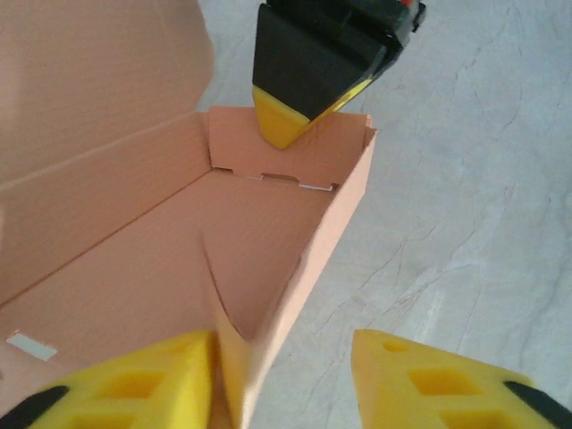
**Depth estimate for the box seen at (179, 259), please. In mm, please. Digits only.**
154

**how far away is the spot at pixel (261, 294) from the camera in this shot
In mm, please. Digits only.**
137

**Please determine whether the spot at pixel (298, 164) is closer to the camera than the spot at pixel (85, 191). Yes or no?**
No.

